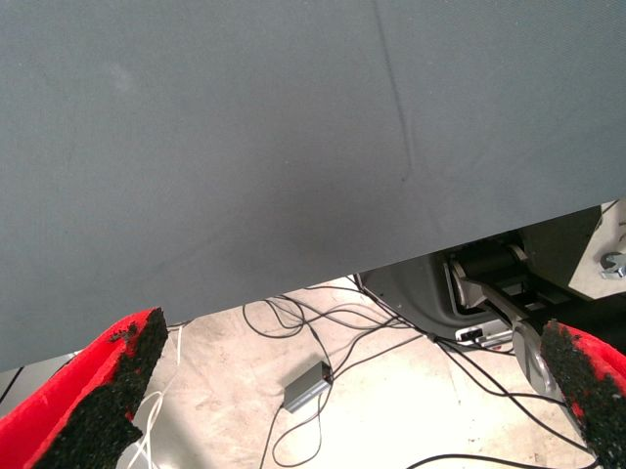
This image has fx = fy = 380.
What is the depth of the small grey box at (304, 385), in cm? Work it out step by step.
True span ~ 10.4 cm
Opposite edges: (299, 377), (313, 397)
Span in the image = sqrt((313 - 299)**2 + (397 - 377)**2) = 24 px
Distance from the camera = focal length * true span / span in the image = 380 * 10.4 / 24 = 164.7 cm
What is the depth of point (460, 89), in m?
0.265
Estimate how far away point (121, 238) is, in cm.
30.2
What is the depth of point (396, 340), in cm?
158.8
